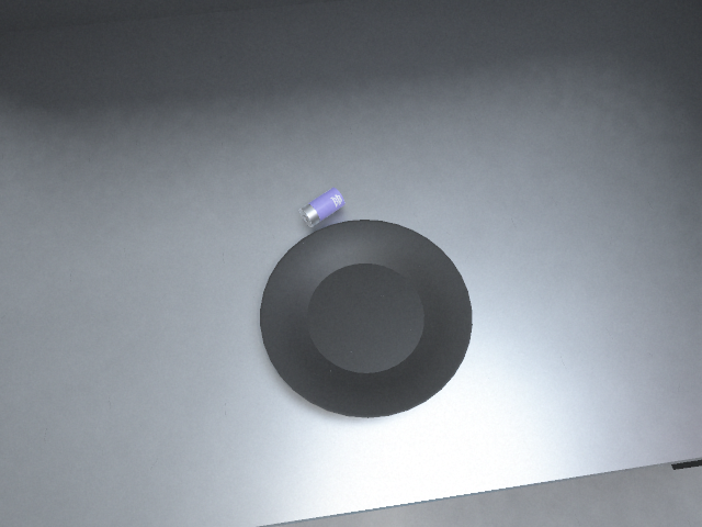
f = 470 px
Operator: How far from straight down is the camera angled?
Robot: 28°
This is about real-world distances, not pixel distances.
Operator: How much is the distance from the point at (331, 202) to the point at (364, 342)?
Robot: 17 cm
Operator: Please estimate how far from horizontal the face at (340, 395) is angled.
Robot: 25°
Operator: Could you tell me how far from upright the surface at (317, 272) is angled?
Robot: 70°
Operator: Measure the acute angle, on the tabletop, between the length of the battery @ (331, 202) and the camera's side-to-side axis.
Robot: 39°
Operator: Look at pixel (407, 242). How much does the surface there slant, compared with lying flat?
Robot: 25°
